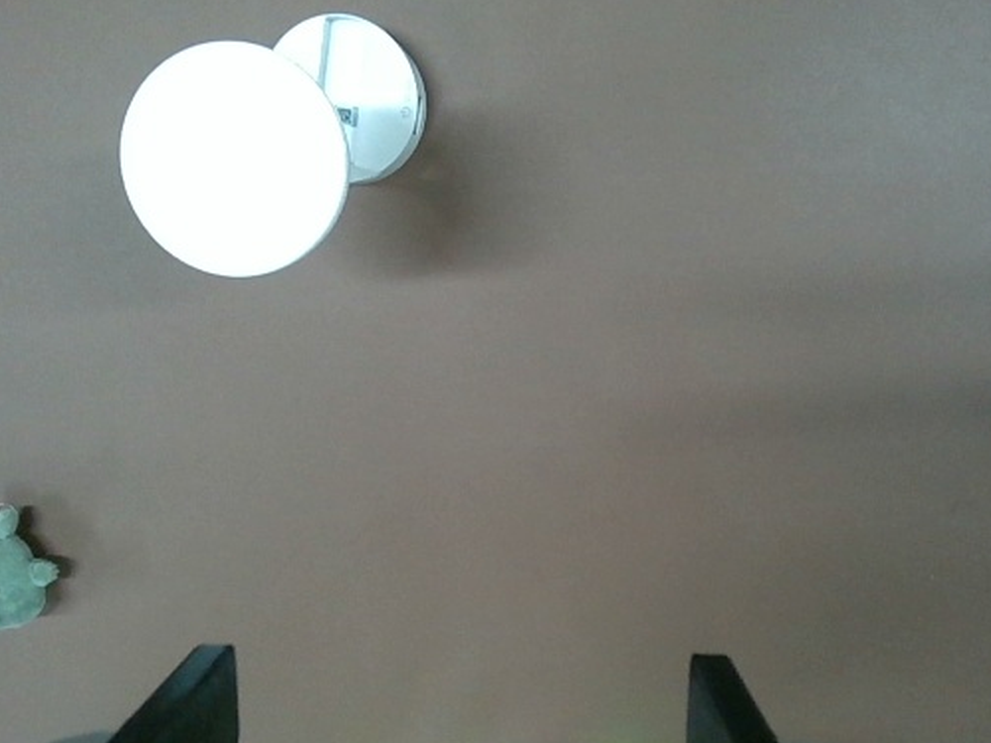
Operator check: the lamp seen at (248, 137) left or right of TCP?
Options: left | right
left
How far does the hand have to reach forward to get level with the lamp seen at (248, 137)?
Options: 113 mm | 526 mm | 1133 mm | 244 mm
244 mm
Along the gripper frame's vertical axis, how far is the lamp seen at (248, 137) from where the gripper points?
Options: 180 mm down | 180 mm up
180 mm up
